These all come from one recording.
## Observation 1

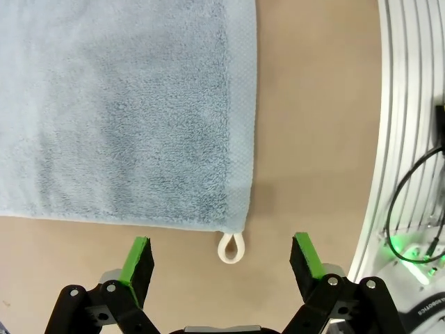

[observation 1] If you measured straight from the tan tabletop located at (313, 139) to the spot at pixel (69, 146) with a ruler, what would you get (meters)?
0.183 meters.
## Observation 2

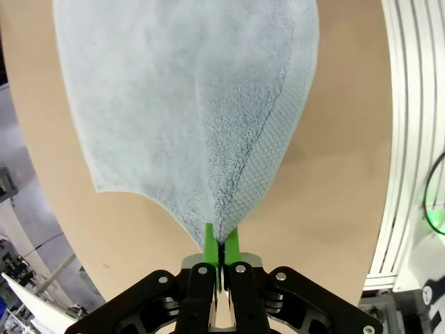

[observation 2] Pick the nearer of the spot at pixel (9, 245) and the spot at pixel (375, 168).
The spot at pixel (375, 168).
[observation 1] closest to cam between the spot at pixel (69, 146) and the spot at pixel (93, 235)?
The spot at pixel (69, 146).
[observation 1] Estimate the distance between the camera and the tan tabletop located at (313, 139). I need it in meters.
0.168 meters.
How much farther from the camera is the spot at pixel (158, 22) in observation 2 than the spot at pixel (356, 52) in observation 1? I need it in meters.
0.078 meters.
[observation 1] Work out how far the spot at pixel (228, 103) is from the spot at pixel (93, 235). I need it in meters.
0.160 meters.
